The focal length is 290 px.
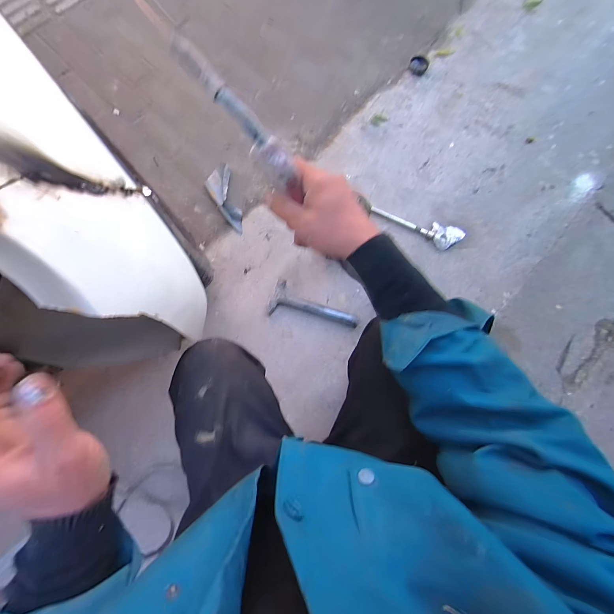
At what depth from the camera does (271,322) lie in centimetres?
93.8

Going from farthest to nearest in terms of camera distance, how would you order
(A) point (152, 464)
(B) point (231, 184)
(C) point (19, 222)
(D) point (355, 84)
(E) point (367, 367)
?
(D) point (355, 84)
(B) point (231, 184)
(A) point (152, 464)
(E) point (367, 367)
(C) point (19, 222)

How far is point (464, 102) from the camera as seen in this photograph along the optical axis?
1.16 metres

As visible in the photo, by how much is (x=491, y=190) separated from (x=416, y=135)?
0.35 metres

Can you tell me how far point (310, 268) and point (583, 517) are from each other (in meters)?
0.85

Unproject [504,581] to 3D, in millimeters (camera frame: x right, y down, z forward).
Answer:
(114, 159, 169)

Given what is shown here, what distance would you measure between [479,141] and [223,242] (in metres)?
1.03

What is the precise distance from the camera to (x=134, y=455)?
848 mm

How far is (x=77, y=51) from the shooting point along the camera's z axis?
107.3 cm

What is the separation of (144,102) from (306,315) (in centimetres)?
98.3

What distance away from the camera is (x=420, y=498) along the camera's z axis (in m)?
0.24

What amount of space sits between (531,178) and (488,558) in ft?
4.20

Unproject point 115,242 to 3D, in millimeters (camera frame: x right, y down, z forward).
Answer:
(-215, -73, 328)

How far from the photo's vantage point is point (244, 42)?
114.3cm

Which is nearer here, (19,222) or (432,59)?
(19,222)

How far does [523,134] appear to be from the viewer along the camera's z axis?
1.10 meters

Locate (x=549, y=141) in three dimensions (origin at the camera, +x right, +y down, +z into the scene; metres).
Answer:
(0.904, -0.619, 1.090)

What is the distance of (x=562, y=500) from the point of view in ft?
0.71

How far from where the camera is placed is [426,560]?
0.656 feet

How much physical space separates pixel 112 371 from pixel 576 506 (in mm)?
1053

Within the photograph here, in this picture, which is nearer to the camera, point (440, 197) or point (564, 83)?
point (440, 197)

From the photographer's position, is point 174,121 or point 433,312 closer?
point 433,312

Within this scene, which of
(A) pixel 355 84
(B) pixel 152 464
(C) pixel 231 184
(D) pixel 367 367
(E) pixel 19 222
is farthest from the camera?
(A) pixel 355 84
